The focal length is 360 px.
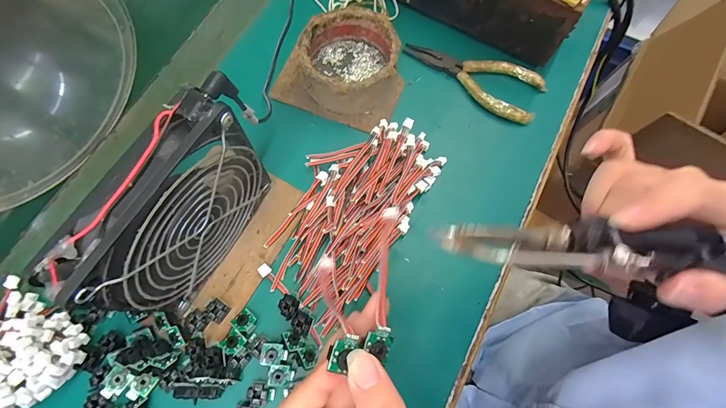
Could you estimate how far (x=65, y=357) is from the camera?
24.0 centimetres

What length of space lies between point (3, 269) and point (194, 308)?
15.2cm

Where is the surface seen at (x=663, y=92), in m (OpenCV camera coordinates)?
(0.756, -0.281, 0.915)

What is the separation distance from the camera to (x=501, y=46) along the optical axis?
0.34 metres

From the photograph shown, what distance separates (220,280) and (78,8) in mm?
207

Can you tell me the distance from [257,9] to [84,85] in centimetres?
17.1

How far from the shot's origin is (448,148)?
320 mm

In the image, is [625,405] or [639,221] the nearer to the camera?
[639,221]

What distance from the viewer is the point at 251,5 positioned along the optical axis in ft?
1.18

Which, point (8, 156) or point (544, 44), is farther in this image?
point (544, 44)

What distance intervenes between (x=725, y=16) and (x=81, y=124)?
3.365 ft

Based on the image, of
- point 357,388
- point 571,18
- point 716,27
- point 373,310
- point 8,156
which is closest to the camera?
point 357,388

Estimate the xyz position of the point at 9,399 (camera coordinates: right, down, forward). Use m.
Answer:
(-0.214, 0.118, 0.220)

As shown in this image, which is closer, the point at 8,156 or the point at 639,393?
the point at 639,393

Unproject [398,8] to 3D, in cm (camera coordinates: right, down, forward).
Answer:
(3.6, -19.8, 36.9)

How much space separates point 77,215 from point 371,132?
0.700 feet

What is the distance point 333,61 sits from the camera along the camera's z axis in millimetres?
338

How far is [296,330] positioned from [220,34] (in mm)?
285

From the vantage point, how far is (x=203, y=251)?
0.804 ft

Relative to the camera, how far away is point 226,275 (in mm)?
280

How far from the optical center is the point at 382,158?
0.30m

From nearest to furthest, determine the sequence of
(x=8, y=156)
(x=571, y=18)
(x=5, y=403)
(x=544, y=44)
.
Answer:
(x=5, y=403) < (x=8, y=156) < (x=571, y=18) < (x=544, y=44)

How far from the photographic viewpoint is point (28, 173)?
27.0 cm
